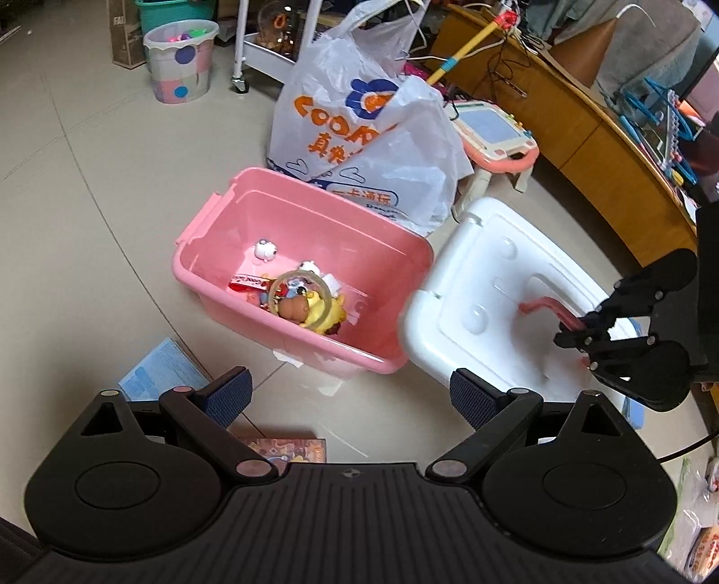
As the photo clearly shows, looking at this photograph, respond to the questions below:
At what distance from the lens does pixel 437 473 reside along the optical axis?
0.06m

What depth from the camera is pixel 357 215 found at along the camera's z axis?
0.41 metres

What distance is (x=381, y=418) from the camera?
0.45m

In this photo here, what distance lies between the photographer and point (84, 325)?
0.38m

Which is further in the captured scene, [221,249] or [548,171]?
[548,171]

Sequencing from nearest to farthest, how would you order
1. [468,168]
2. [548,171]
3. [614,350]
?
1. [614,350]
2. [468,168]
3. [548,171]

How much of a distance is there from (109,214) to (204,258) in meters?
0.30

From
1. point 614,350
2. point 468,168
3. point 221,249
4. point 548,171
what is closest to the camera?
point 614,350

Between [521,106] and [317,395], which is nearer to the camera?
[317,395]

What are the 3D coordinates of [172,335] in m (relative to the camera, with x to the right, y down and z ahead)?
(-0.255, 0.055, 0.417)

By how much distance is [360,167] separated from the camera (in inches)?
20.73

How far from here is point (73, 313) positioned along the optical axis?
0.38m

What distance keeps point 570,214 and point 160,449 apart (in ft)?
3.59

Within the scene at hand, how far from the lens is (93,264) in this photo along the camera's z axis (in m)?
0.42

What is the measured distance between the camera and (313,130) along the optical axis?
0.50 m

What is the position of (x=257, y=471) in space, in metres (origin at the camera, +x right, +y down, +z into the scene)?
(-0.020, 0.036, 0.060)

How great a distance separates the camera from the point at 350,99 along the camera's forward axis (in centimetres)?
45.7

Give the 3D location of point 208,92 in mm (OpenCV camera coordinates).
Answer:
(-370, -517, 673)

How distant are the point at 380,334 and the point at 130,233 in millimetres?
441

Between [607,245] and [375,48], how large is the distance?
918 millimetres

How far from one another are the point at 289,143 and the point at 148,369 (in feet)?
1.39

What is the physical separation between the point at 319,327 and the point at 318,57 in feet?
1.38

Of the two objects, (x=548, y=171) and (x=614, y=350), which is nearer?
(x=614, y=350)
